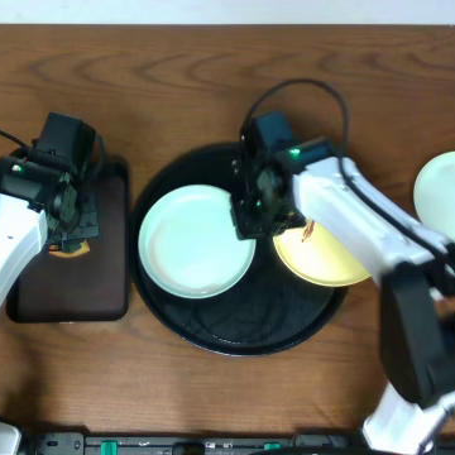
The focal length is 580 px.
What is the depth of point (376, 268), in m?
0.525
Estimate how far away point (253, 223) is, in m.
0.806
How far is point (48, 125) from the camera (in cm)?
62.0
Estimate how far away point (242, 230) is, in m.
0.801
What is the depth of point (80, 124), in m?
0.633
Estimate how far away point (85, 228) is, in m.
0.733
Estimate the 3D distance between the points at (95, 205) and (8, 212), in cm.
21.9
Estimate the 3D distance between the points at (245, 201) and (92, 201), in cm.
22.1
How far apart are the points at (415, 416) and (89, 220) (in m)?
0.422
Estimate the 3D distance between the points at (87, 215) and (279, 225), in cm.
27.1
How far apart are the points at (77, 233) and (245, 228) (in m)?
0.236
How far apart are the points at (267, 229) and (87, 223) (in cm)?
25.3
